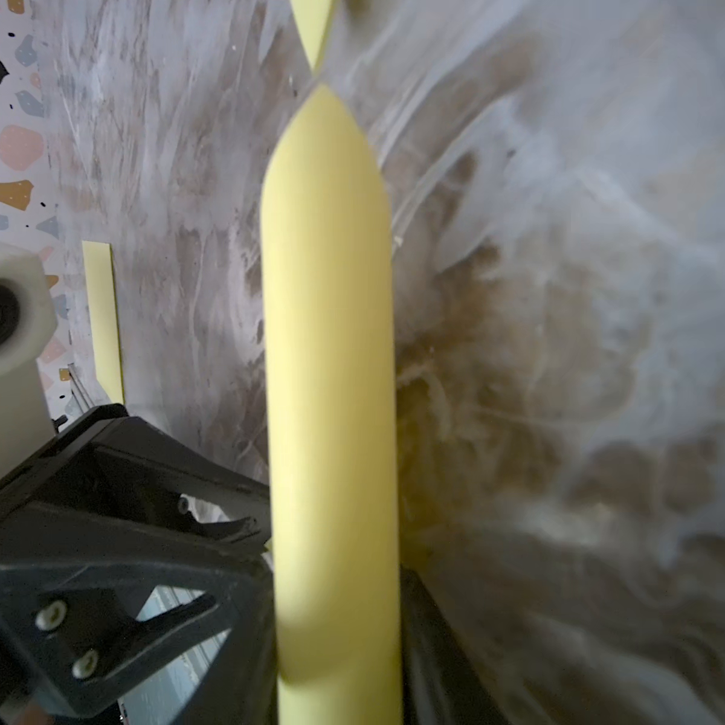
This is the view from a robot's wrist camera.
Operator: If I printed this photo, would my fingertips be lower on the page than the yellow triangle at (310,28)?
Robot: Yes.
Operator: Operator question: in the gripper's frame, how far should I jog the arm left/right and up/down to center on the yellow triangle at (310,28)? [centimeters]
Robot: Left 0.8 centimetres, up 10.8 centimetres.
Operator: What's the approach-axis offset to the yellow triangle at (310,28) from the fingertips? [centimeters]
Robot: Approx. 4.5 centimetres.
